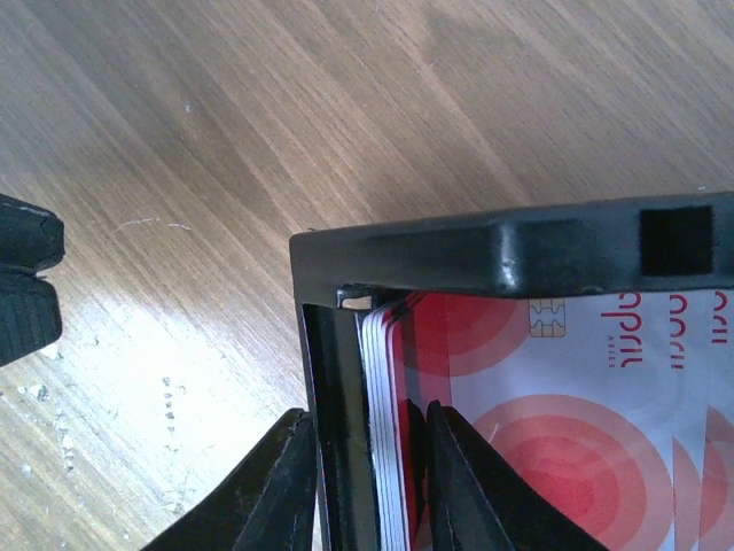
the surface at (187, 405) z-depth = 142 mm
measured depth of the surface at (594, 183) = 118 mm
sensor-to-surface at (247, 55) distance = 126 mm
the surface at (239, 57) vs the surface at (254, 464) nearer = The surface at (254, 464)
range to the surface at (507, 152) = 120 mm
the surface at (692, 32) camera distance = 111 mm
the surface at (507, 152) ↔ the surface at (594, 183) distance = 24 mm
